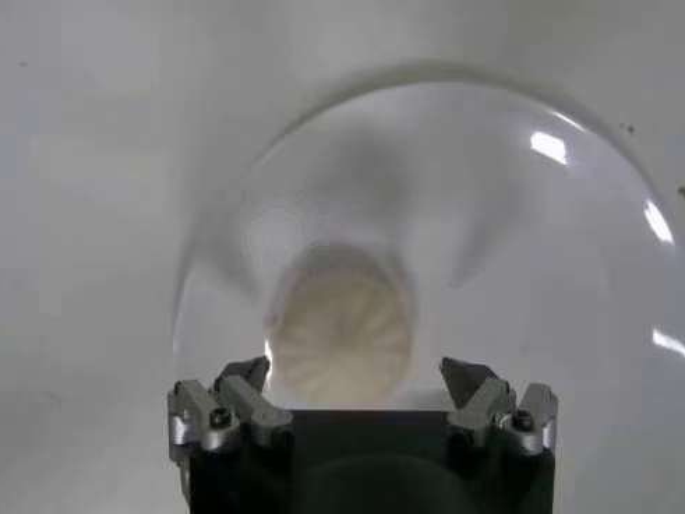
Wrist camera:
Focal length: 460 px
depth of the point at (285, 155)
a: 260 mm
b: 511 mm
a
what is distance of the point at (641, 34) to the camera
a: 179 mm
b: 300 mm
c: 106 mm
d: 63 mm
b
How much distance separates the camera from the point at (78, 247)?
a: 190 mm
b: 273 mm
b
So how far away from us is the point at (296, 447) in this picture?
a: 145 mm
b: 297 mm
a
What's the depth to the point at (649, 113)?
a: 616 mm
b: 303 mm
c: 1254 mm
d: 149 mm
b
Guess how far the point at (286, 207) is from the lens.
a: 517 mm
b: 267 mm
b
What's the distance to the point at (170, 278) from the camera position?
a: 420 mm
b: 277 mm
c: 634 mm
b
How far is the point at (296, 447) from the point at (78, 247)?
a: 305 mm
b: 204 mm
b
